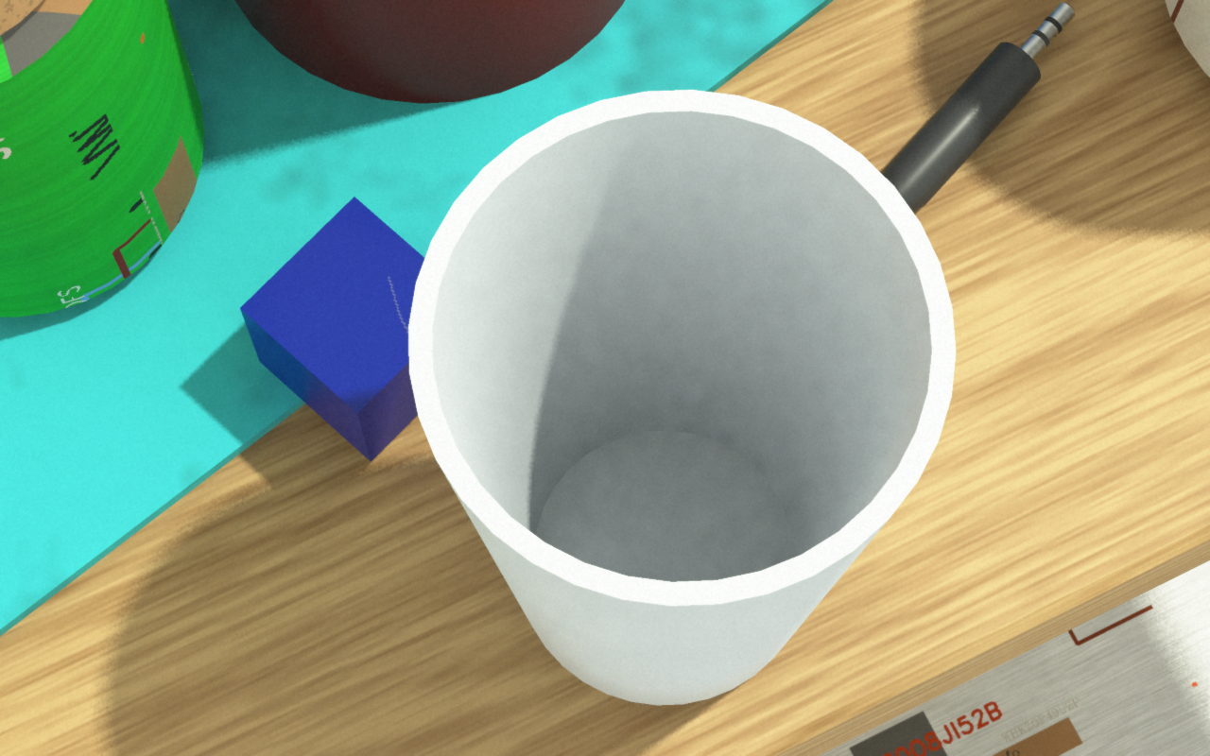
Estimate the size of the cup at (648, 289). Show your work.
Actual span ≈ 7.3 cm
Edges: (551, 121), (825, 596)
Span in the image = √((825 − 551)² + (596 − 121)²) = 548 px
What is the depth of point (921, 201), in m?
0.46
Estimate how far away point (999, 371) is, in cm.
45.5
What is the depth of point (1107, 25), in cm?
47.6
